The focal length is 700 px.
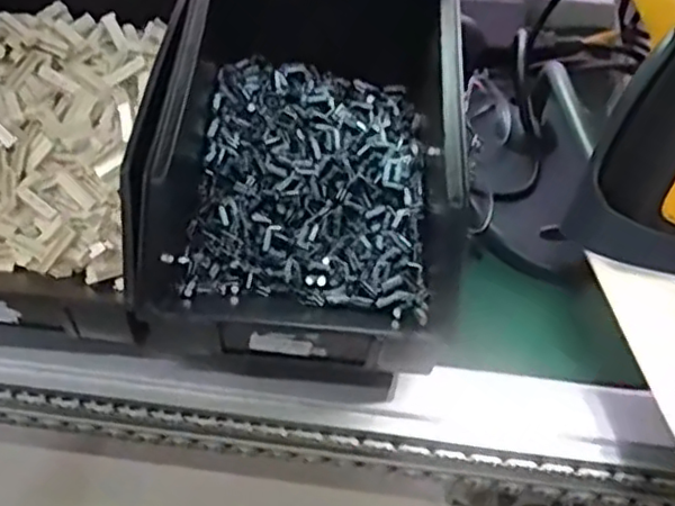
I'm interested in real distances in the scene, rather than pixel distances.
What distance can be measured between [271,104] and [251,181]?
0.058 metres

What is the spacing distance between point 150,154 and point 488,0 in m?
0.343

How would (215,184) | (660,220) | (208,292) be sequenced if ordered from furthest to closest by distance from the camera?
(215,184) → (208,292) → (660,220)

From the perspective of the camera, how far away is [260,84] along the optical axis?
0.456 meters

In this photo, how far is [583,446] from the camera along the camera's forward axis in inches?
15.01

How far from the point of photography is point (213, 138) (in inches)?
16.86

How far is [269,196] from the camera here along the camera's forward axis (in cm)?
42.6

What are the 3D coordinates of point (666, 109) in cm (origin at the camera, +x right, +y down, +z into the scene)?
(11.3, -4.9, 24.6)

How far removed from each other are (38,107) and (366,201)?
0.214 metres

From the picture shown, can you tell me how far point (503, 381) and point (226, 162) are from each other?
0.206 meters

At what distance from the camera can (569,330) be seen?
0.425 metres

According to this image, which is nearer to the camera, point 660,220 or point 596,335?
point 660,220

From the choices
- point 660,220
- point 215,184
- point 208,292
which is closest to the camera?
point 660,220

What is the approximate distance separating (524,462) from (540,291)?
0.109 meters

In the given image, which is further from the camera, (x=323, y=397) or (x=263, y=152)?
(x=263, y=152)

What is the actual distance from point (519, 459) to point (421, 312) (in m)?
0.100

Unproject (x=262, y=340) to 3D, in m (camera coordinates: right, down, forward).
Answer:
(-0.036, 0.042, 0.342)

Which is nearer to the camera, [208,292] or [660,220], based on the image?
[660,220]

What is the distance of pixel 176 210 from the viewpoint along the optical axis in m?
0.394

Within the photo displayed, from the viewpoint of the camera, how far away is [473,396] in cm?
39.3

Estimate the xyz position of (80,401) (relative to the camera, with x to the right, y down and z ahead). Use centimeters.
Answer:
(-14.3, 8.3, 38.7)

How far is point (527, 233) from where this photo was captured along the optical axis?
1.507ft

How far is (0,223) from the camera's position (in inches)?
15.35
